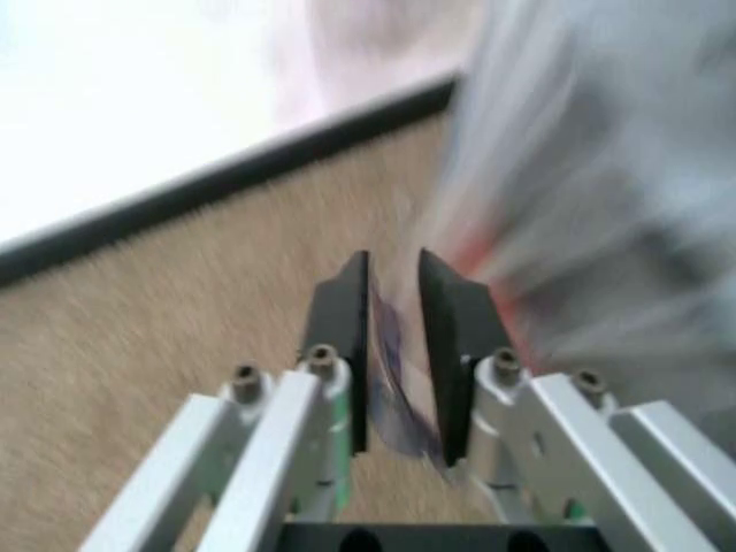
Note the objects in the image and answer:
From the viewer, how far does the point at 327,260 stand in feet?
1.564

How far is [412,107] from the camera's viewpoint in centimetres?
51.9

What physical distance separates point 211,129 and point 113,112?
0.093 m

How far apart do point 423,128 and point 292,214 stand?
0.714ft

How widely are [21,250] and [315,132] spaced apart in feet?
1.186

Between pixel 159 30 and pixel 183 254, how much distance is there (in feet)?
0.675

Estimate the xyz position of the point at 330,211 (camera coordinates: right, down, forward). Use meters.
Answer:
(-0.045, -0.067, 0.503)

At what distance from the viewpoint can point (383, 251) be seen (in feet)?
1.586

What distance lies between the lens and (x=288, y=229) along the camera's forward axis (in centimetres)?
48.9

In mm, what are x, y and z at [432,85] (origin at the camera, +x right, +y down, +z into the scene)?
(95, -198, 509)

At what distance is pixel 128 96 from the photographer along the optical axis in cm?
36.0

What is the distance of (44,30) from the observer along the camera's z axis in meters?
0.301

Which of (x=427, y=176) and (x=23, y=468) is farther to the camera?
(x=427, y=176)

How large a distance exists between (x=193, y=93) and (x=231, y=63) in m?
0.047

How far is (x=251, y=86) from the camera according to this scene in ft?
1.328

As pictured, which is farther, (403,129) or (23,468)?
(403,129)

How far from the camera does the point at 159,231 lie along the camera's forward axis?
0.482 m

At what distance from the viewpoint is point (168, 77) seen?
0.363 m

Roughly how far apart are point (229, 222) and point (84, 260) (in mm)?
183

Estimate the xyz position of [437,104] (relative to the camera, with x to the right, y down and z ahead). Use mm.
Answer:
(106, -187, 533)
